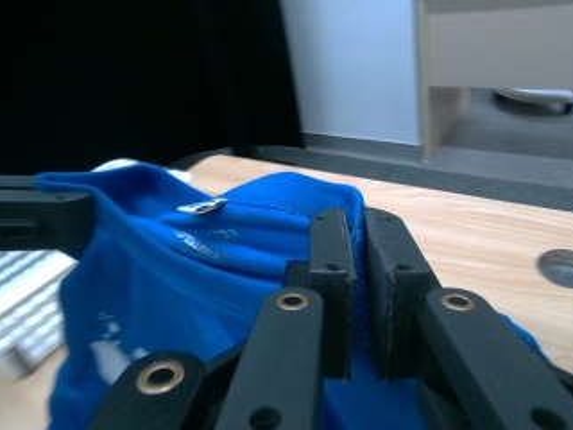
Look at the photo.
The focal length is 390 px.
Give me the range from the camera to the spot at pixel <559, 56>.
Roughly 1.08 m.
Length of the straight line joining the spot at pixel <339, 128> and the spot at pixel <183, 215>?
Roughly 1.61 m.
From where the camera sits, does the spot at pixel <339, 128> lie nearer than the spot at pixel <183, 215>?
No.
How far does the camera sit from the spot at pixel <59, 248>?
Roughly 0.16 m.
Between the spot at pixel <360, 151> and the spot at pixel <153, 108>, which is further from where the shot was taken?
The spot at pixel <360, 151>.
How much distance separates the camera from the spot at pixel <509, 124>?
Roughly 1.54 m.
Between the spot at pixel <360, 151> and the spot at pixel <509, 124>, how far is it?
Roughly 0.62 m.
